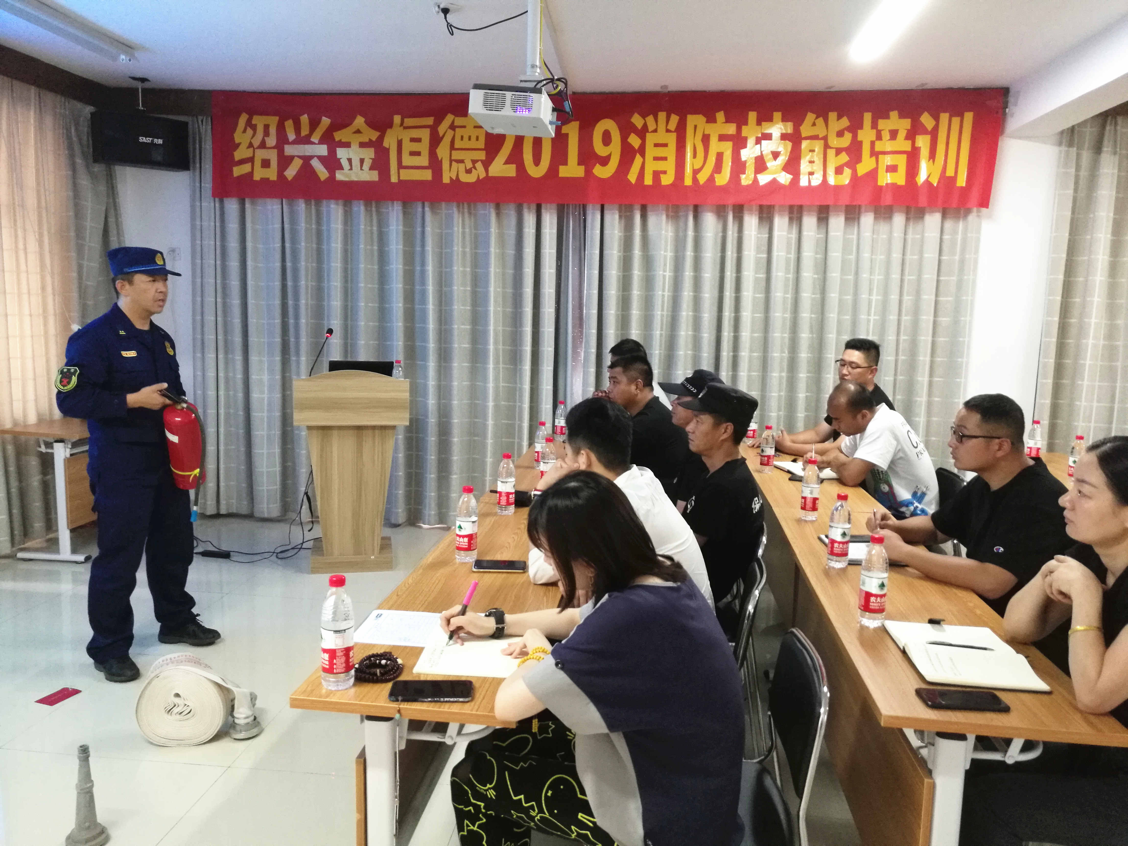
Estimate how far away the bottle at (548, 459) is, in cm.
374.6
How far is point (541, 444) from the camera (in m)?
4.22
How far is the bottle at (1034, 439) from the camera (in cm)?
471.2
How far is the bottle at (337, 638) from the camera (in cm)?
177.7
